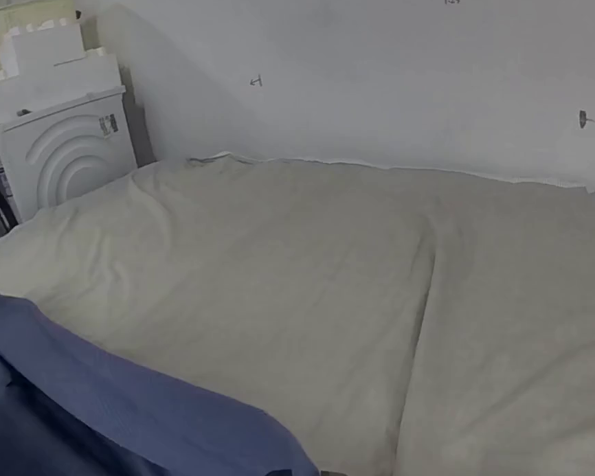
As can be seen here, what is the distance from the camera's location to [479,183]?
0.822 m

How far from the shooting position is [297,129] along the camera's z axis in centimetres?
124.8

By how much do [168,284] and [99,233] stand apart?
0.358 metres

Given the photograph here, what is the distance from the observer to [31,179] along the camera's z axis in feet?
3.813

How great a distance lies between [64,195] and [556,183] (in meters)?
1.569

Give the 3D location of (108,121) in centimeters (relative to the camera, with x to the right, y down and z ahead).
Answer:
(-73.8, -48.4, 141.0)

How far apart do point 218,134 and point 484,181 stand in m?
0.966

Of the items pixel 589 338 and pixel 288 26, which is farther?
pixel 288 26

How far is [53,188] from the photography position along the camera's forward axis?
1242 millimetres

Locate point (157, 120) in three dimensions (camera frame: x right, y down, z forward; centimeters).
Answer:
(-59.2, -51.7, 158.0)

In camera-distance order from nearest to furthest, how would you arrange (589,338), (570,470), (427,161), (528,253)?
(570,470), (589,338), (528,253), (427,161)

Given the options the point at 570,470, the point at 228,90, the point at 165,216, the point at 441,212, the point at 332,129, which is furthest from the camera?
the point at 228,90

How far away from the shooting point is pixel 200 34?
1289mm

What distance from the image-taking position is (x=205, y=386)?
14.16 inches

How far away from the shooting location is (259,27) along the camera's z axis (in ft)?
3.817

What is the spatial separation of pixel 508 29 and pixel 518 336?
82.2 centimetres

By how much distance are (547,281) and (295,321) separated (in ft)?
1.094

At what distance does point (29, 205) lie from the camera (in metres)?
1.165

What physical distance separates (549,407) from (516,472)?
0.255 feet

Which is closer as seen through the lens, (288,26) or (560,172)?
(560,172)

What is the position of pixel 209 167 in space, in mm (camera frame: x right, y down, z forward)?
(-270, -224, 1192)

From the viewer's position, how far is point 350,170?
3.262ft

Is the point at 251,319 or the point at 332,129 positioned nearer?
the point at 251,319
